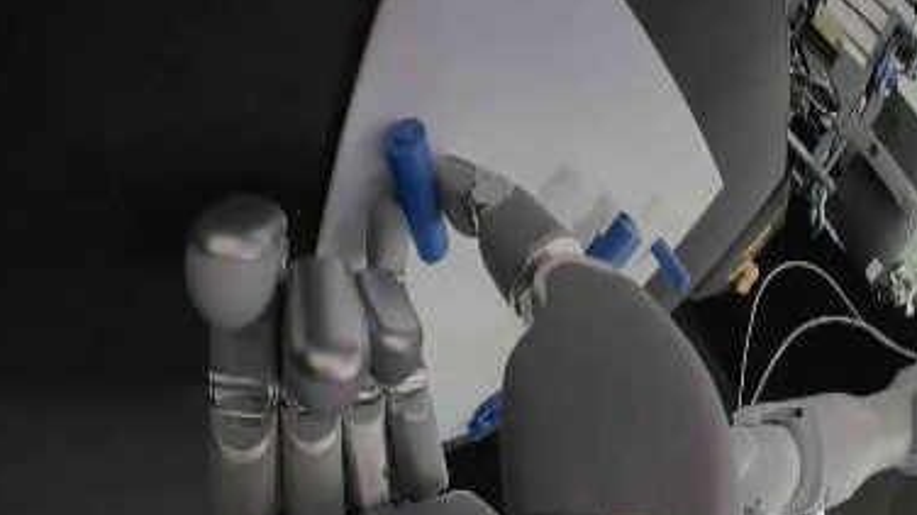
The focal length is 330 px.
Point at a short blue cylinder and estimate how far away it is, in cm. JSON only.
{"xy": [406, 147], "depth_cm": 9.9}
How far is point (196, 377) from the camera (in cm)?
14.4
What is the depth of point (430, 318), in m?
0.192
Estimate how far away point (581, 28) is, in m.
0.102
